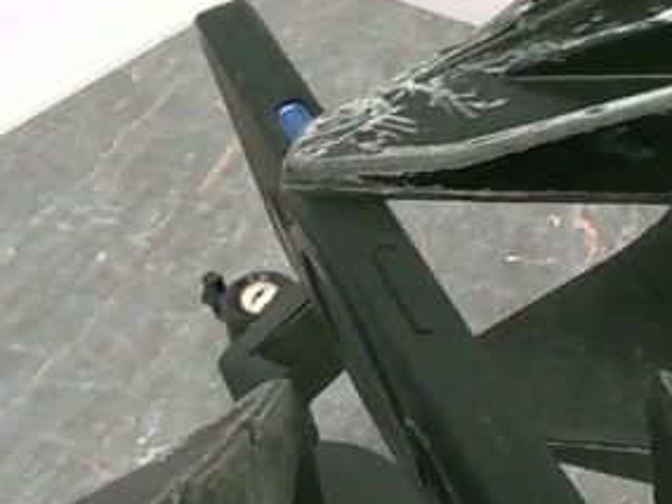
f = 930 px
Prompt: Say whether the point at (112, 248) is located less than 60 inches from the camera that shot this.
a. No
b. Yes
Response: b. Yes

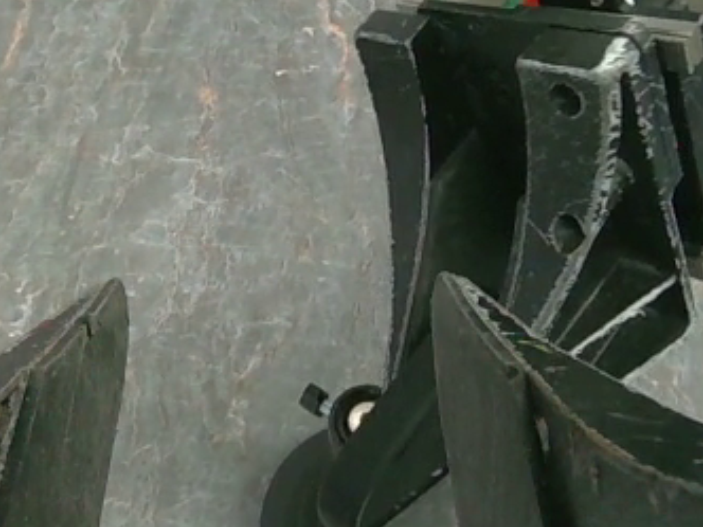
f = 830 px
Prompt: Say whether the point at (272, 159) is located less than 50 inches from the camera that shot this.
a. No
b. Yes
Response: b. Yes

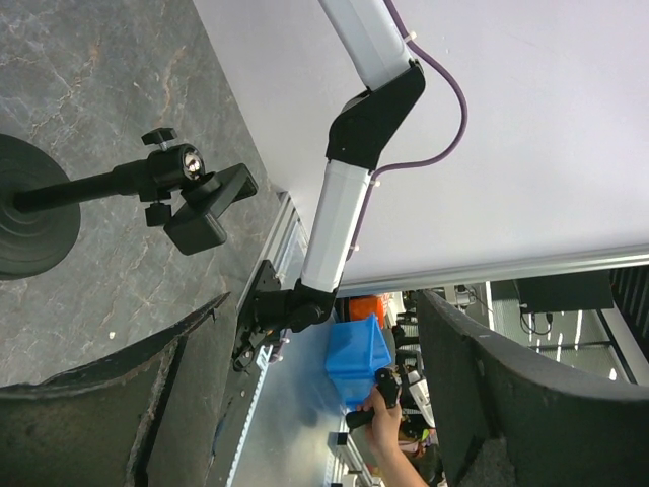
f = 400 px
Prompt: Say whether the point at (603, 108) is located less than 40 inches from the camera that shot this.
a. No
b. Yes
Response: b. Yes

